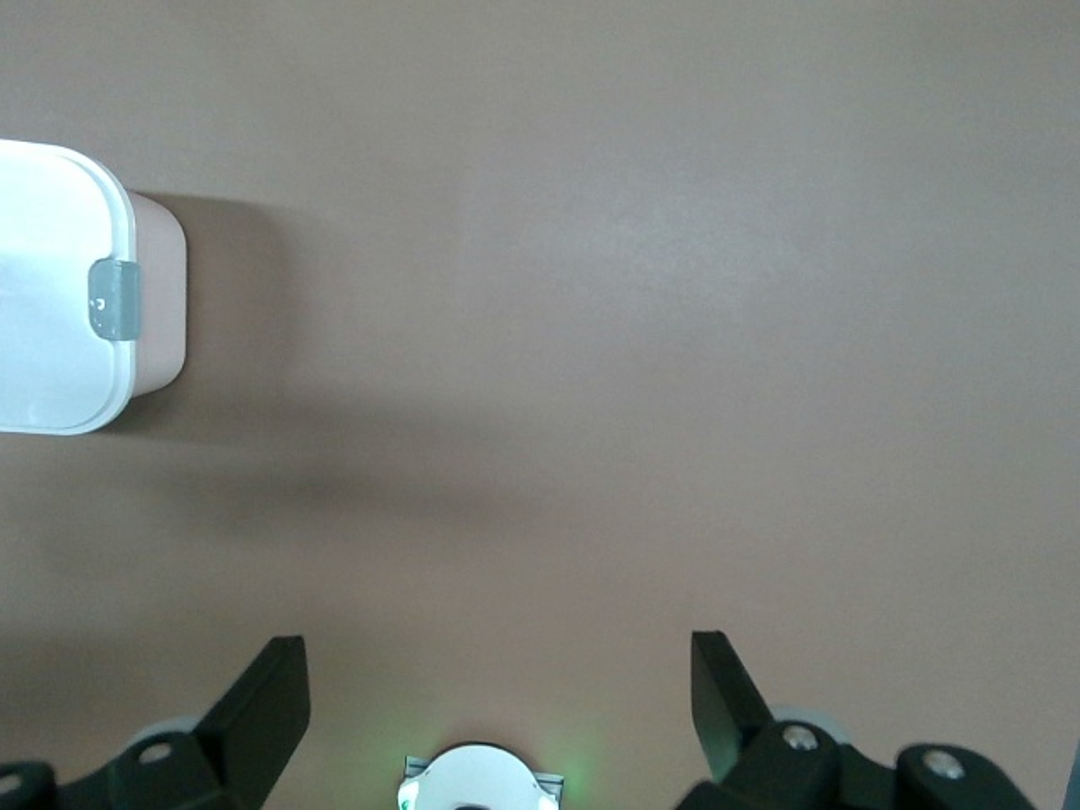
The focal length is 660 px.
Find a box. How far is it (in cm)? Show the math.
Location: (156, 302)
Edge pixels: (92, 161), (92, 431)
Size in pixels = 431 − 161 = 270 px
Physical size ≈ 22.4 cm
Distance from the camera = focal length × physical size / size in pixels = 660 × 22.4 / 270 = 54.8 cm
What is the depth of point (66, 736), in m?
0.768
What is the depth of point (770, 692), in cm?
74.3
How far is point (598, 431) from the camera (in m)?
0.700
